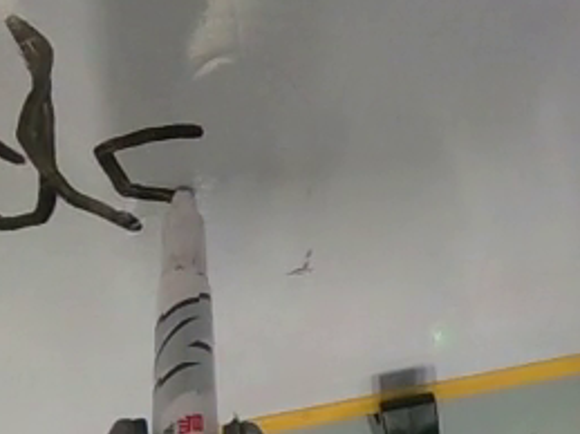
Looking through the camera, pixel (298, 211) is about 20.5 cm away.
Relative to the camera, pixel (283, 419) sits at a depth of 23.7 cm.
The distance from the camera to pixel (489, 428) is 25.6 cm.
The scene depth at pixel (296, 303) is 21.8 cm.
The range from the camera to pixel (569, 329) is 23.5 cm.
Between pixel (298, 211) and pixel (569, 329), the distance is 7.7 cm.
